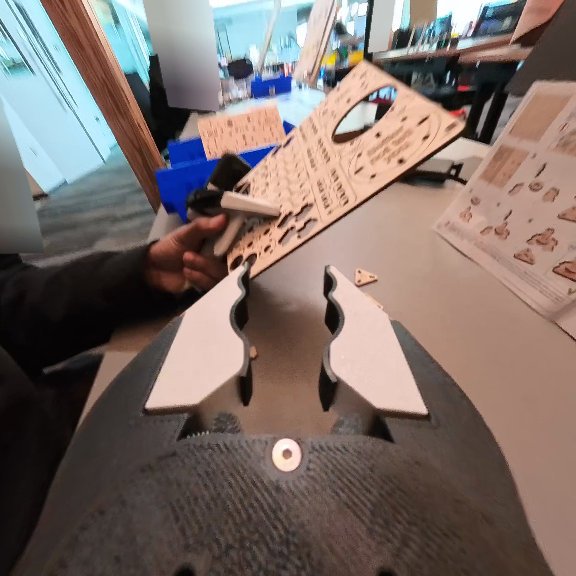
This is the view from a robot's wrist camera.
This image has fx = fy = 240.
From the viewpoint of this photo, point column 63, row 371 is 0.343 meters away.
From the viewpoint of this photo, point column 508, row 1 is 2.030 meters away.
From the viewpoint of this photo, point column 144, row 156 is 1.588 meters away.
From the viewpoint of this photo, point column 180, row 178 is 0.408 meters away.
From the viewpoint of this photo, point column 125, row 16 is 4.365 meters away.
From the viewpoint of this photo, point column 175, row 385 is 0.068 meters away.
